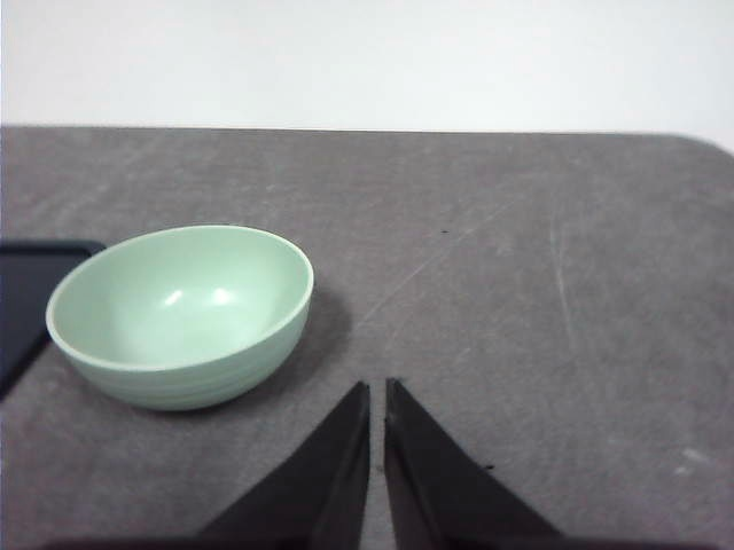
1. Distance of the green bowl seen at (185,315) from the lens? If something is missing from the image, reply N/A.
About 34.1 centimeters
